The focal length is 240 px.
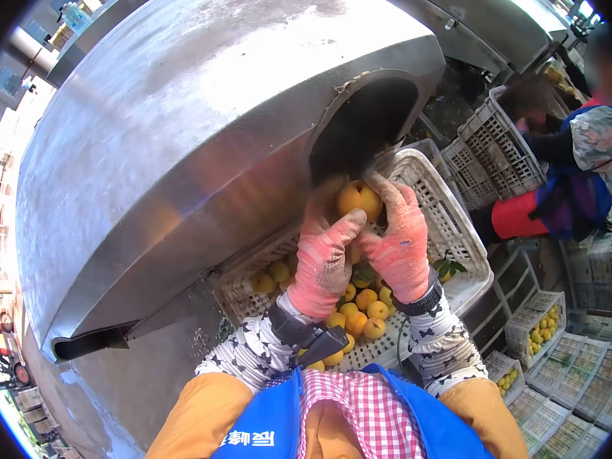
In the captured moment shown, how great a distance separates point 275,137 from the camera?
18.9 cm

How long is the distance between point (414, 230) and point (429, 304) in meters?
0.100

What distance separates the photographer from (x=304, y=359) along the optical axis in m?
0.275

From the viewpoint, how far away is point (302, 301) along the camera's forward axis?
0.836 ft

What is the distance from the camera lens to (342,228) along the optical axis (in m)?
0.247

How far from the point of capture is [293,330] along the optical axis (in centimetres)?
26.0

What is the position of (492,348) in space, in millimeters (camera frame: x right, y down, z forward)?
(1386, 882, 1168)

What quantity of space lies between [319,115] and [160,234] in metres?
0.184

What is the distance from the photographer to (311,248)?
0.252 metres

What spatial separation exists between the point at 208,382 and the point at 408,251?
28.3 centimetres

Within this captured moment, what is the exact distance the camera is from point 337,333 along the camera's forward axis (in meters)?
0.263

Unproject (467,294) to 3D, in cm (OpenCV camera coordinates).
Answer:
(36.0, 14.4, 41.9)

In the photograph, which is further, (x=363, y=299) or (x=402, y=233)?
(x=363, y=299)

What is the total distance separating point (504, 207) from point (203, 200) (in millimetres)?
965

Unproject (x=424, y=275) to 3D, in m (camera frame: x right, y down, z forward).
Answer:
(0.144, 0.056, 0.256)

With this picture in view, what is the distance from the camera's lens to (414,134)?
1.517 meters

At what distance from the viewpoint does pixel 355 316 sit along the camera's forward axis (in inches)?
23.35

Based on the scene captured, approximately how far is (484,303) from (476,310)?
0.097m

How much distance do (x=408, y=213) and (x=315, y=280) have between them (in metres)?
0.125
